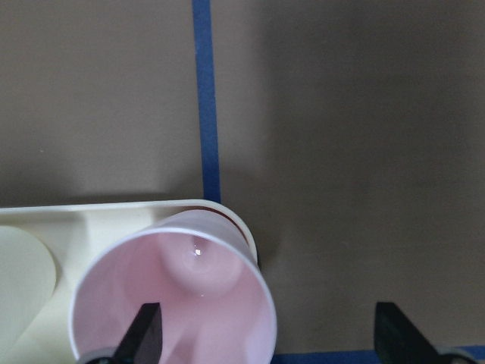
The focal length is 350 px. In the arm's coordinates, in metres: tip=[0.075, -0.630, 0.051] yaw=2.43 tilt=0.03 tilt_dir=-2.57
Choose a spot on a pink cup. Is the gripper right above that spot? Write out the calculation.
Pink cup: at (191, 263)
Where the gripper would land: (271, 309)
Error right in the image ≈ -0.044 m
Error up in the image ≈ 0.005 m
Image right, in the arm's axes = (cos(yaw), sin(yaw)) = (cos(2.43), sin(2.43)) = (-0.757, 0.653)
Image up, in the arm's axes = (-sin(yaw), cos(yaw)) = (-0.653, -0.757)
Move = error right × image right + error up × image up = -0.044 × (-0.757, 0.653) + 0.005 × (-0.653, -0.757) = (0.030, -0.033) m
Goal = tip + move = (0.075, -0.630) + (0.030, -0.033) = (0.105, -0.663) m
Distance to move = √(0.030² + (-0.033)²) = 0.045 m
Lined up (within 0.02 m)? 0.045 ≥ 0.02, so no
